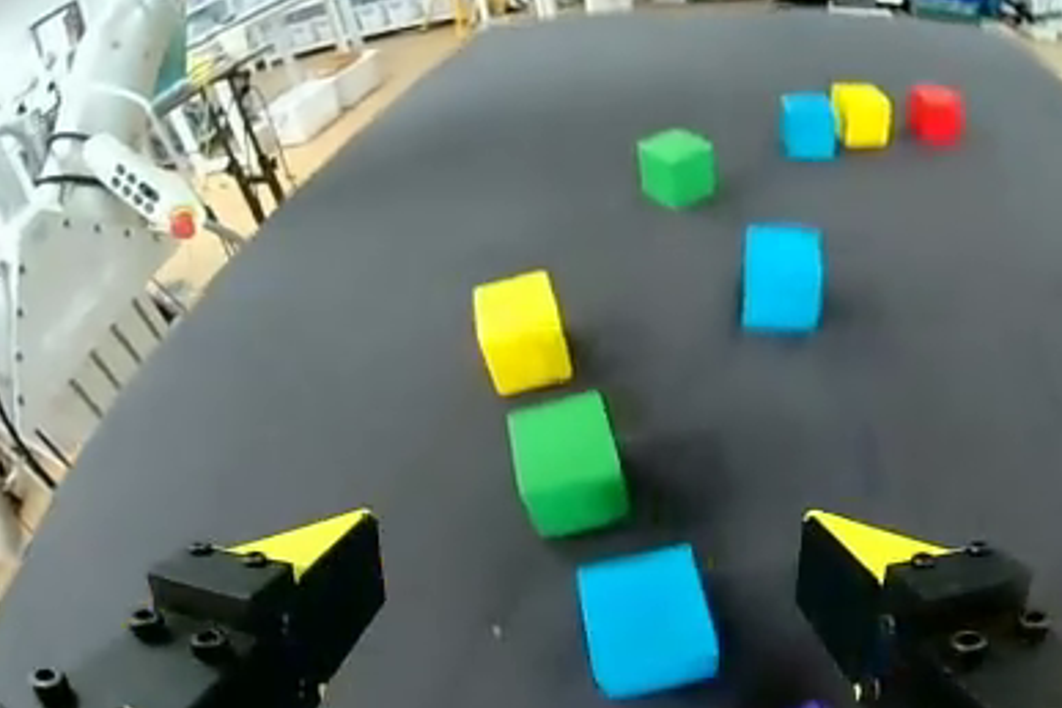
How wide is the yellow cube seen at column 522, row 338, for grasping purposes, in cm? Roughly 3.0 cm.
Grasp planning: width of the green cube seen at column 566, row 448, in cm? Roughly 2.9 cm.
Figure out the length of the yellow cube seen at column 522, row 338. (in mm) Roughly 42 mm.
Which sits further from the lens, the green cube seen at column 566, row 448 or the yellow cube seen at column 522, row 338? The yellow cube.
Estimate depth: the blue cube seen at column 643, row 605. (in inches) Roughly 5.0 in.
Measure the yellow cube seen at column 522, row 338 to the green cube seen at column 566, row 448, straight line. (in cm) Roughly 5.5 cm.
